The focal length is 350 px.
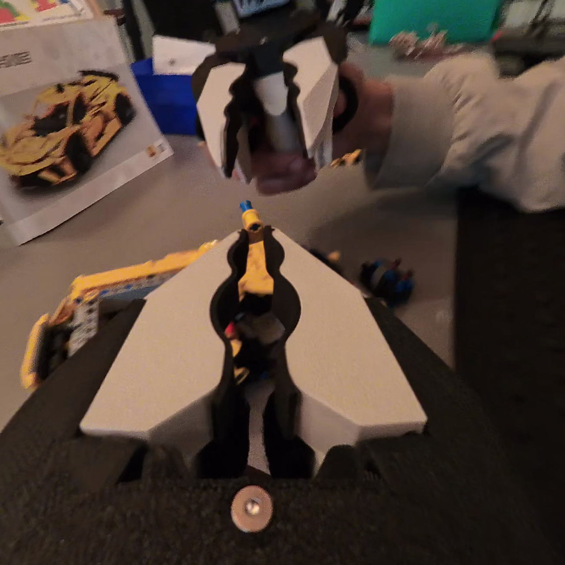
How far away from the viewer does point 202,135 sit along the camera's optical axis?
20.3 centimetres

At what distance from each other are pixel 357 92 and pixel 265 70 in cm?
8.4

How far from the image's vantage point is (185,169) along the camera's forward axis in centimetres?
50.5

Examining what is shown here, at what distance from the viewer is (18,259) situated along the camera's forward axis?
347 millimetres

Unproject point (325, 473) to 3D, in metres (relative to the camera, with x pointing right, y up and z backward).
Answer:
(0.007, -0.031, -0.060)

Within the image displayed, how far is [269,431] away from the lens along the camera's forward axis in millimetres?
209

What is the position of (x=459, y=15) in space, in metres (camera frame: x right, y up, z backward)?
(0.567, 0.874, -1.137)

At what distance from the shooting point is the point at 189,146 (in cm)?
57.6

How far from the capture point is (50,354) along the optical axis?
206mm

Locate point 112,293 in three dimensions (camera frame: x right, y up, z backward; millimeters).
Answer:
(-117, -7, -231)

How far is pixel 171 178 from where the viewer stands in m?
0.48

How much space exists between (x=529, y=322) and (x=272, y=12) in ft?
0.90

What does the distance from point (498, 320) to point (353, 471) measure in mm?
229

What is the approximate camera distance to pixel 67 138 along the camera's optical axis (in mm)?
392

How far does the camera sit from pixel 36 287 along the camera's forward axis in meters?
0.31
